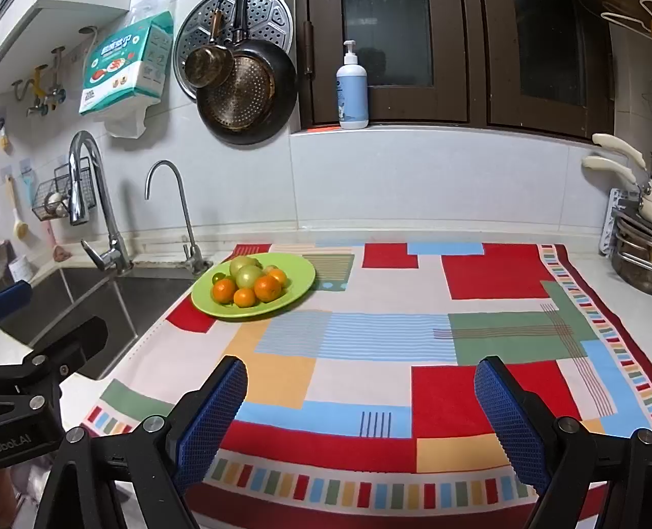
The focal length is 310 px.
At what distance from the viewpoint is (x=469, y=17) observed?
1.519ft

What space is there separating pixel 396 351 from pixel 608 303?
0.399m

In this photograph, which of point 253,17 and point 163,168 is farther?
point 163,168

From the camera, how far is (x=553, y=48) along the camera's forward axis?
44.0 cm

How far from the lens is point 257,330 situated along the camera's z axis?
1.426 feet

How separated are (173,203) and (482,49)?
80.9cm

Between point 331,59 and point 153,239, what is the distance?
63.9cm

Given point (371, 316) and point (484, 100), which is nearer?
point (371, 316)

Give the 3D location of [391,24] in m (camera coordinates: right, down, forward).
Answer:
(0.125, -0.520, 0.522)

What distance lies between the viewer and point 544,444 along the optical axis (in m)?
0.054

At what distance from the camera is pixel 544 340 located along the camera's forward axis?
1.103 ft

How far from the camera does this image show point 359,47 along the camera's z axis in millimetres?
562

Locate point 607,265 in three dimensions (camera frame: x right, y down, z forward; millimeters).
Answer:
(615, 0, 486)

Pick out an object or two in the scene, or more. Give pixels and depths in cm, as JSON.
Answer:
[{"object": "pump bottle", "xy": [351, 88], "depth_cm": 54.1}]

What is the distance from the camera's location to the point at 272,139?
2.005 feet

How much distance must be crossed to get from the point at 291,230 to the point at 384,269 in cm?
23.1

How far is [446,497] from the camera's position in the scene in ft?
0.628

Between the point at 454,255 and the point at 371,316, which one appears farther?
the point at 454,255
